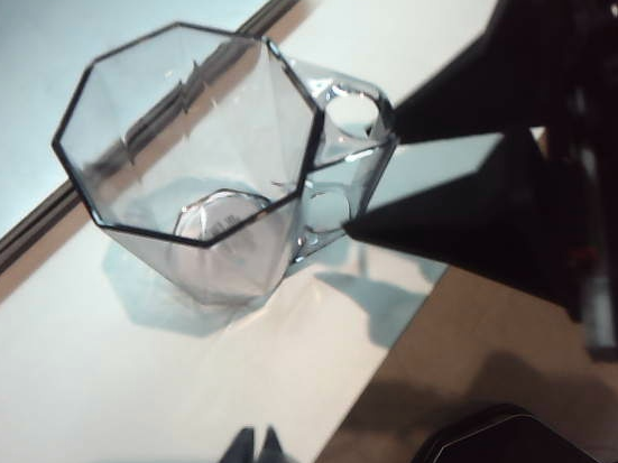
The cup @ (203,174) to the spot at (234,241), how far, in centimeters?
about 9.8 cm
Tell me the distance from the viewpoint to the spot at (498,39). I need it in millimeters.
about 185 mm
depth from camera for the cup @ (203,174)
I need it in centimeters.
about 23.7 cm
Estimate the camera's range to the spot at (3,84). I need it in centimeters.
about 25.7 cm
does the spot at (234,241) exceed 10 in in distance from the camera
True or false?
false
